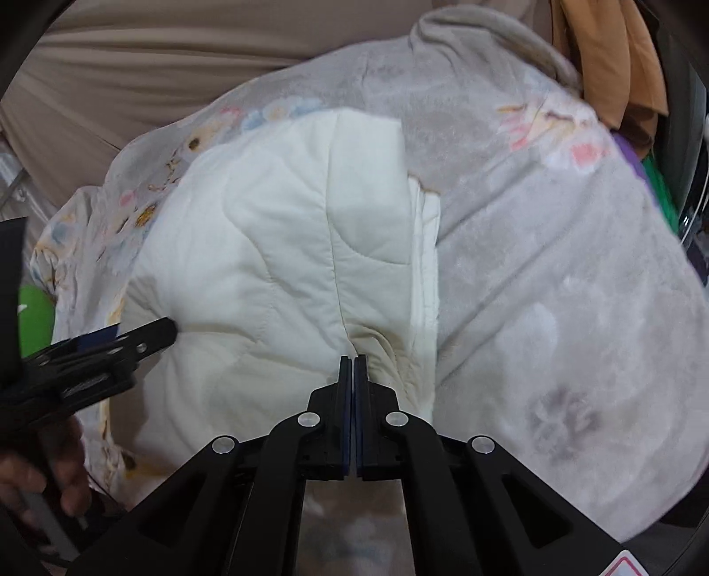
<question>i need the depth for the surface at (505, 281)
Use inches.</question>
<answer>Estimated at 8.0 inches.</answer>
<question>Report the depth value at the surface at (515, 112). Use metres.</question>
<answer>Around 0.290 metres.</answer>
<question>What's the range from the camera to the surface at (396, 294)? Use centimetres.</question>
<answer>It's about 14.6 centimetres away.</answer>
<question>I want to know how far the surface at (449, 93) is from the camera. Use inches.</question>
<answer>I'd estimate 13.3 inches.</answer>
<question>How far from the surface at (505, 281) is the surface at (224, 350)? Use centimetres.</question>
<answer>roughly 21.3 centimetres</answer>
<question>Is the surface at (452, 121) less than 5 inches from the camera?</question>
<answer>no</answer>
